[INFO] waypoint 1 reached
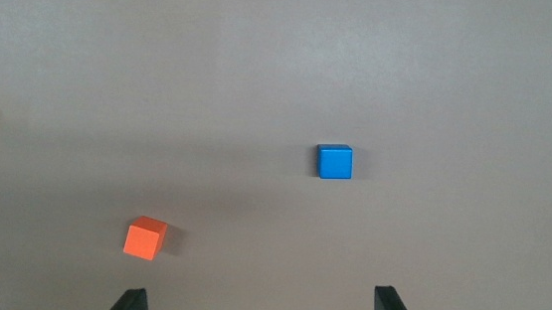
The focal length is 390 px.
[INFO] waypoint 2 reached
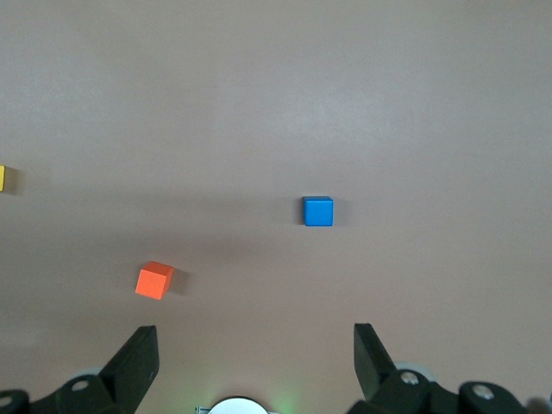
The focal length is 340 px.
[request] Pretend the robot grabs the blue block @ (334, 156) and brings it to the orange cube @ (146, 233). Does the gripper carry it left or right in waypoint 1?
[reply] left
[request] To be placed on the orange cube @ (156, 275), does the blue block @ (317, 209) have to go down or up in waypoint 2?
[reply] down
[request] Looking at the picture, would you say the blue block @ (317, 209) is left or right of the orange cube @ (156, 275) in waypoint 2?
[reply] right
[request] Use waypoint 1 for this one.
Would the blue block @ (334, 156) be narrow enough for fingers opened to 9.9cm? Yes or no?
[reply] Yes
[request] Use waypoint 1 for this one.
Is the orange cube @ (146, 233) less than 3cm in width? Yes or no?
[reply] No
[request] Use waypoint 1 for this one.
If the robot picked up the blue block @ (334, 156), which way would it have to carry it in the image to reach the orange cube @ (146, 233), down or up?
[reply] down
